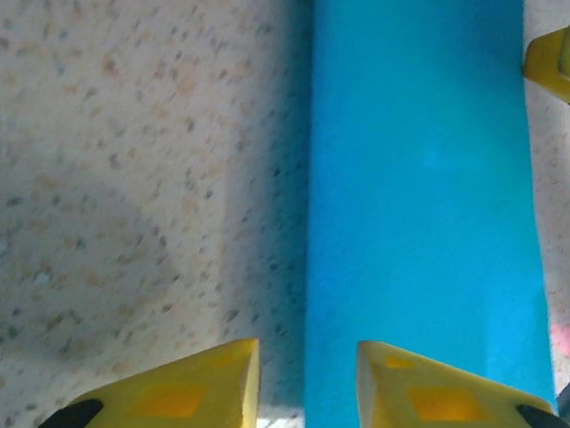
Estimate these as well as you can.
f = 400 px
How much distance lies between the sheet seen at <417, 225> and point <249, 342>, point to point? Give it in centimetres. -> Approx. 8.0 centimetres.
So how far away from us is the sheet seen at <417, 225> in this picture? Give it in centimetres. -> Approx. 14.0 centimetres.
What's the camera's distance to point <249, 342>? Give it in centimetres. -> Approx. 8.7 centimetres.
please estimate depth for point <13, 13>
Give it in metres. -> Approx. 0.097 metres.
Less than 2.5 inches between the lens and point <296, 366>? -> Nope.
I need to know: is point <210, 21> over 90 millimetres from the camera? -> Yep.
